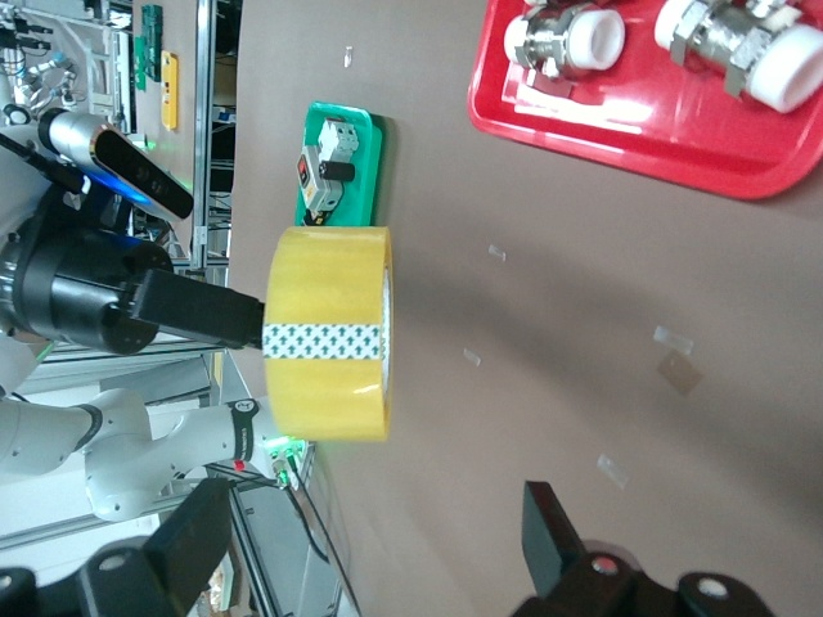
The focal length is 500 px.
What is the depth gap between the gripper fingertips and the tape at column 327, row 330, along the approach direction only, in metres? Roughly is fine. approx. 0.06 m
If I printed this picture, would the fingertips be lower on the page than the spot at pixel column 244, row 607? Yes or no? no
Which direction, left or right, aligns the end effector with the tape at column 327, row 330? left
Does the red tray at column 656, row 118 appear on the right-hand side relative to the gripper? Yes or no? yes
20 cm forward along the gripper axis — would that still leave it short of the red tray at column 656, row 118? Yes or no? yes
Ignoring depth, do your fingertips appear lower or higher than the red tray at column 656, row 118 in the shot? lower
